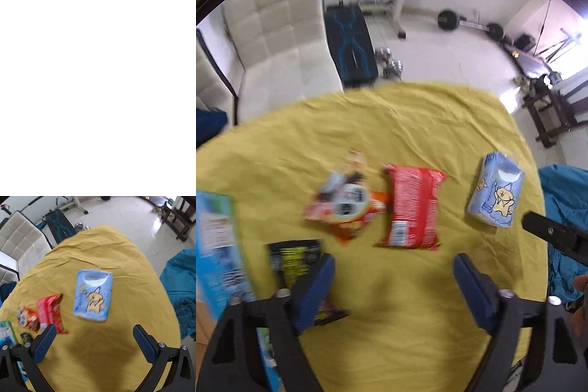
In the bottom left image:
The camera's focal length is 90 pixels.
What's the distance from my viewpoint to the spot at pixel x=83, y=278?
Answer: 0.183 m
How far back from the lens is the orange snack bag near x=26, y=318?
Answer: 0.179 m
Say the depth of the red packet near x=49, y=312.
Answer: 0.190 m
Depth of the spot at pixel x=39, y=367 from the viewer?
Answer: 0.208 m
